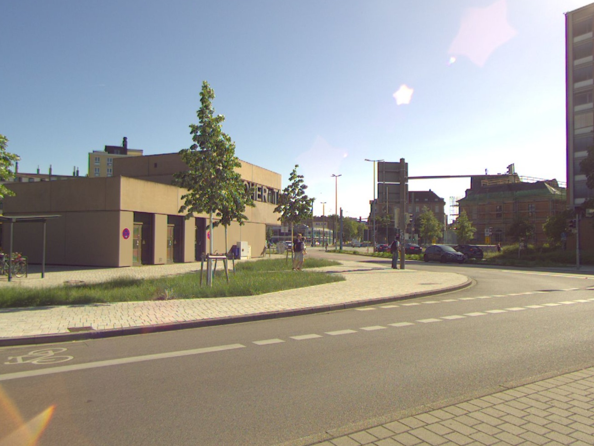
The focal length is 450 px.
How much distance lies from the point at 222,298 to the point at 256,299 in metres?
0.82

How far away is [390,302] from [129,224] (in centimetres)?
1689

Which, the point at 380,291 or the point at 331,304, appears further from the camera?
the point at 380,291

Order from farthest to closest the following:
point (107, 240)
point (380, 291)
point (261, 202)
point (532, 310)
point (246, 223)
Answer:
point (261, 202) > point (246, 223) > point (107, 240) > point (380, 291) > point (532, 310)

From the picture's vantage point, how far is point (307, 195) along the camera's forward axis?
26.9 metres

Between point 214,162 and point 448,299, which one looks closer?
point 448,299

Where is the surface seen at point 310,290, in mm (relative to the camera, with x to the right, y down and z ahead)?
(331, 1753, 12244)

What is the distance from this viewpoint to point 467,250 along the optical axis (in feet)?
151

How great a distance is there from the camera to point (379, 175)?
2695 centimetres

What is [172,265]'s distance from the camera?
2297cm

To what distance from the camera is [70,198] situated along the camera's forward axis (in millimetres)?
23630

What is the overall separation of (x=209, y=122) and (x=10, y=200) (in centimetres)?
1845

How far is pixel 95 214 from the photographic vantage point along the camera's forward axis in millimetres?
23028

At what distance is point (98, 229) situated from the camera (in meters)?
22.9

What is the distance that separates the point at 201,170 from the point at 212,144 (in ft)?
3.58

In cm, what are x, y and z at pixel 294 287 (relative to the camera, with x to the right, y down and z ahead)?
(-9, 183, 1325)

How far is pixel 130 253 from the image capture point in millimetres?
23840

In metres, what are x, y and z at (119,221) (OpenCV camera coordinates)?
(-9.17, -0.07, 22.64)

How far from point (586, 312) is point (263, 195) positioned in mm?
32050

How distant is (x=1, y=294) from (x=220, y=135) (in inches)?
287

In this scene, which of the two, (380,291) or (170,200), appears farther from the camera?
(170,200)

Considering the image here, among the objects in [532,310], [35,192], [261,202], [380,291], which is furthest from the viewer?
[261,202]

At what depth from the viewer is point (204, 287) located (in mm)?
12016
